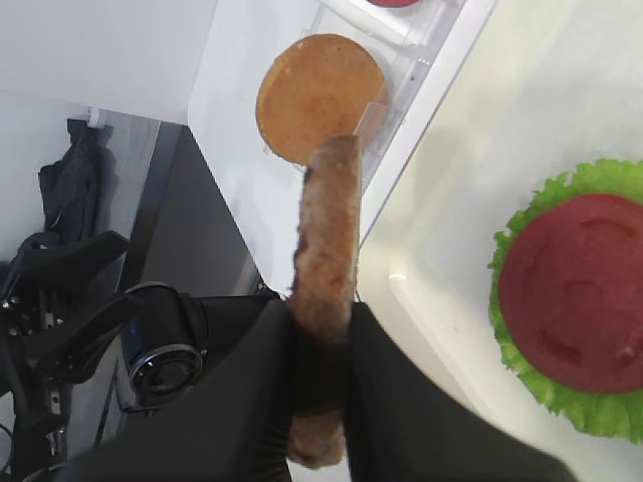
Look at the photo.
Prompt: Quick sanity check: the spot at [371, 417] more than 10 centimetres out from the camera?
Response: Nope.

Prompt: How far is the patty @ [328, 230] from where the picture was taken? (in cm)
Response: 11.0

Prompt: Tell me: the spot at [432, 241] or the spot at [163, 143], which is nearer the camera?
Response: spot at [432, 241]

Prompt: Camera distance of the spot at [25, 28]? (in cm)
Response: 61.5

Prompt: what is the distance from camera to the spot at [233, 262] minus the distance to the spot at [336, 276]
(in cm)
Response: 48.6

